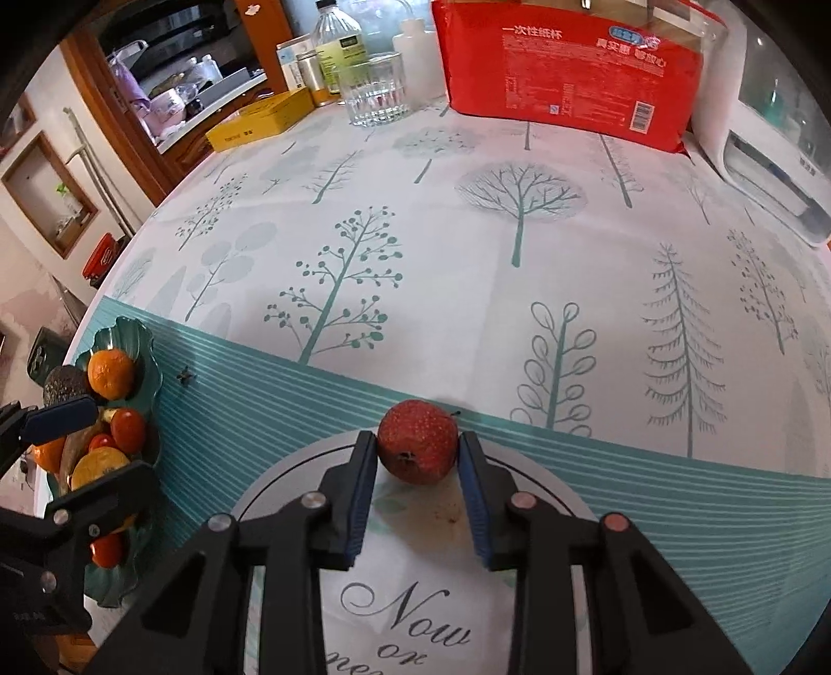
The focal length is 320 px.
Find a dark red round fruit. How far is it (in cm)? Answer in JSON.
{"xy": [416, 434], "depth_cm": 11.0}
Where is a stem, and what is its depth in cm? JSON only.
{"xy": [558, 359], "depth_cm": 14.3}
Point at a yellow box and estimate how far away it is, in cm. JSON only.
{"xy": [272, 116], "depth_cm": 32.7}
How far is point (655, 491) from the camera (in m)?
0.105
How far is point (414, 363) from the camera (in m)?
0.154
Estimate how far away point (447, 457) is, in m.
0.112
